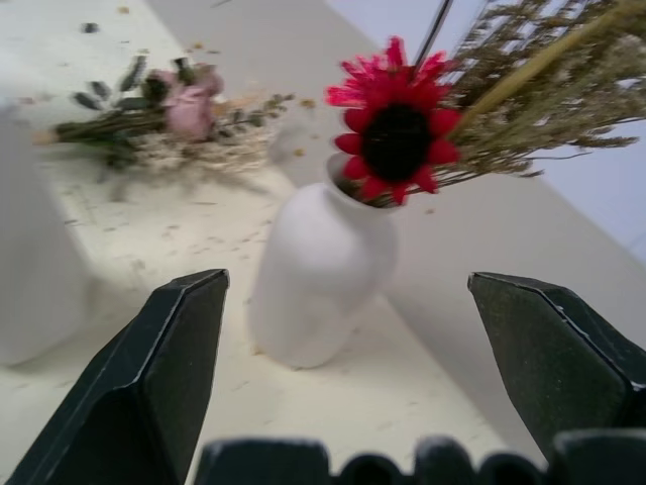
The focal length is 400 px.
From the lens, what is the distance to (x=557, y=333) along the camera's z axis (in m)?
0.071

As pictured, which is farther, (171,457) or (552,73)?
(552,73)

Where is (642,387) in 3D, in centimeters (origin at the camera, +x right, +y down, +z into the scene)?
(4.7, 2.1, 5.7)

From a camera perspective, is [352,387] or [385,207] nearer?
[385,207]

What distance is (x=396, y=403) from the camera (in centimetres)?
29.4

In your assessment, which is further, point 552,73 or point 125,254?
point 125,254

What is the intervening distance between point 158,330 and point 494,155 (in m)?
0.123

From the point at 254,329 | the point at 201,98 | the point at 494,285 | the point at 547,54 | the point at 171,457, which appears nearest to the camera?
the point at 171,457

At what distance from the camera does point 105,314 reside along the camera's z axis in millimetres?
261

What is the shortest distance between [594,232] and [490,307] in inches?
23.27

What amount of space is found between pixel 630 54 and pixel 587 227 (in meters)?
0.552

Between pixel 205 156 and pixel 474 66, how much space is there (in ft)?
0.963

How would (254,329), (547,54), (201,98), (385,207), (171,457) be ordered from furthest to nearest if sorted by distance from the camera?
(201,98), (254,329), (385,207), (547,54), (171,457)

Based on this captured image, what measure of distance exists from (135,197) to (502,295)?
320mm

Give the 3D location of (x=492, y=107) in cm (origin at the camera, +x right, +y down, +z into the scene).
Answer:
(5.7, -4.3, 12.8)

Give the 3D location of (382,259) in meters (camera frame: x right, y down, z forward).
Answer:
(0.035, 0.010, 0.218)

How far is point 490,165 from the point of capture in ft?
0.471

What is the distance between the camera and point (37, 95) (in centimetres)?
37.8

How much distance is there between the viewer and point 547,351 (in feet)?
0.242

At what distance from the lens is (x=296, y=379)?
278 millimetres

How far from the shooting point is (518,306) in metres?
0.083

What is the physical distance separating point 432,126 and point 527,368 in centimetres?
8.7

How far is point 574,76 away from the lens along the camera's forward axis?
11.7 centimetres
